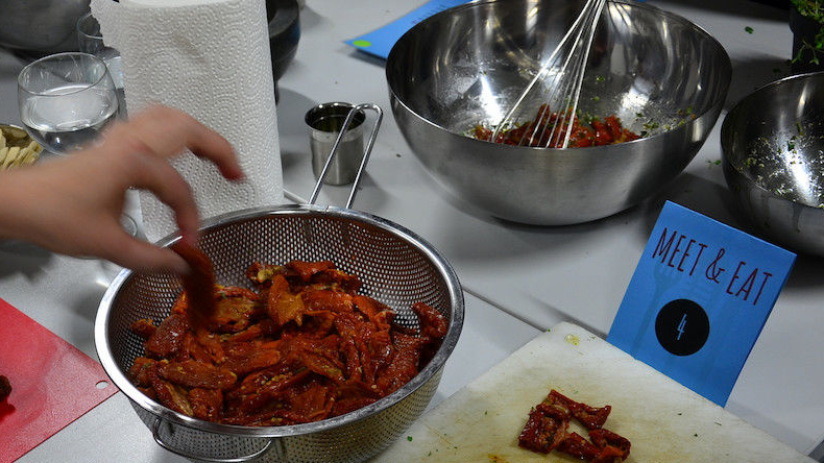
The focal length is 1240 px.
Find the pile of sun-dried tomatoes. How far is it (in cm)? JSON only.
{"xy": [282, 347], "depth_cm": 83.4}
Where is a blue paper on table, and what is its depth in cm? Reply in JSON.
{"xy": [700, 300], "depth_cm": 83.3}
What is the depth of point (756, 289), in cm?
80.6
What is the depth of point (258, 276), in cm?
89.6
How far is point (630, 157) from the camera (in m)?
0.90
